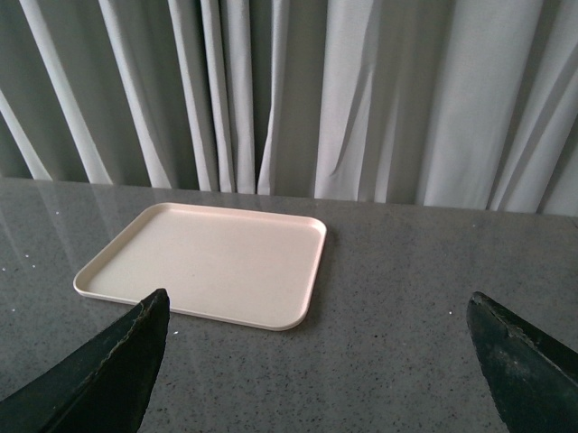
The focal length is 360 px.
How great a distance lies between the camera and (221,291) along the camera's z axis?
1.465ft

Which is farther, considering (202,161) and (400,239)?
(202,161)

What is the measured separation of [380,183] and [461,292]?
234 millimetres

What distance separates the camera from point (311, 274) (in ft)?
1.547

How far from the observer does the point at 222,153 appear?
62.8cm

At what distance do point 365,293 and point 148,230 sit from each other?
349 millimetres

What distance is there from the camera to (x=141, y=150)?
2.238 feet

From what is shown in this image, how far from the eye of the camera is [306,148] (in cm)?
61.9

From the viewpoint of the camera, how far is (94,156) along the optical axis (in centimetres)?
67.9

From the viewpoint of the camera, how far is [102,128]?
2.162 feet

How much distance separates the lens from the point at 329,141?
1.861ft

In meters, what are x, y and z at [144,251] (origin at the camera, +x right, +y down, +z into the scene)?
(-0.210, 0.044, 0.522)

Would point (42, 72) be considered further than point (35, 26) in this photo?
Yes

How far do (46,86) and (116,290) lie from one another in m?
0.451

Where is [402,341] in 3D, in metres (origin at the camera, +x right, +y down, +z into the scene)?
(0.120, 0.128, 0.379)

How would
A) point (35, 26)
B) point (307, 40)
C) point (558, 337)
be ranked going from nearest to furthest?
point (558, 337)
point (307, 40)
point (35, 26)

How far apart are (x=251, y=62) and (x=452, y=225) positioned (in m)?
0.400

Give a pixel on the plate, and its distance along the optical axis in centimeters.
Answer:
(208,262), 49.9 centimeters
